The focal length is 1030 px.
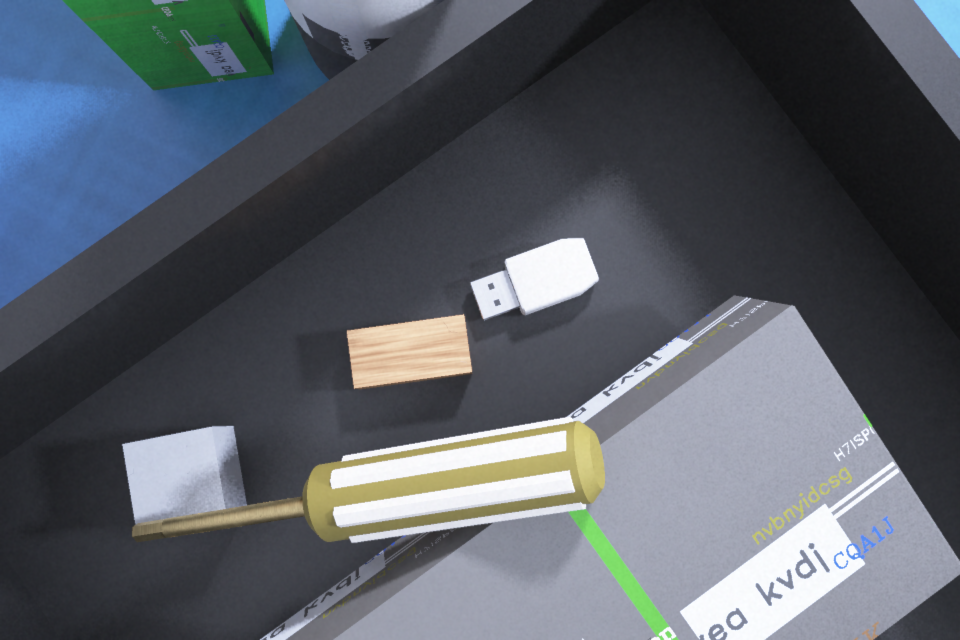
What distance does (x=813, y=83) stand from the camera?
0.30m

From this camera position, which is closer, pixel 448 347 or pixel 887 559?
pixel 887 559

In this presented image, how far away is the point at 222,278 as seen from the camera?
296 millimetres

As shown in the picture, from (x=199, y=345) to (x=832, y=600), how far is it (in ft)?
0.64

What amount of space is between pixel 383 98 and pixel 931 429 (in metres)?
0.19

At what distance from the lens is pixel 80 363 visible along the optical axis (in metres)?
0.28

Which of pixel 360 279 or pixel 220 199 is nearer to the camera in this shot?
pixel 220 199

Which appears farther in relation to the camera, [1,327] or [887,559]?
[887,559]

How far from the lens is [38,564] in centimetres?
31.2

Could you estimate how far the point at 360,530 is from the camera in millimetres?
258

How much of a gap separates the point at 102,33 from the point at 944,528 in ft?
0.93

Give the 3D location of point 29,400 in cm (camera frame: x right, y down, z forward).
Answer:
(-12.3, 2.2, 28.1)

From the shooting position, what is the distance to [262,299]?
1.048 feet

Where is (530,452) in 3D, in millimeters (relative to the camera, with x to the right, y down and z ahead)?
(12, 31, 242)

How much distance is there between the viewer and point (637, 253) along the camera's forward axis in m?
0.32

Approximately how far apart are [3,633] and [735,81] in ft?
0.88

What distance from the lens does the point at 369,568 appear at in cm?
28.6
